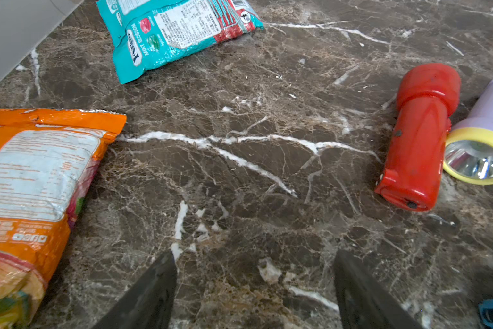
length the outer red flashlight at (429, 90) please
Report lengths in inches. No need to be exact. 5 inches
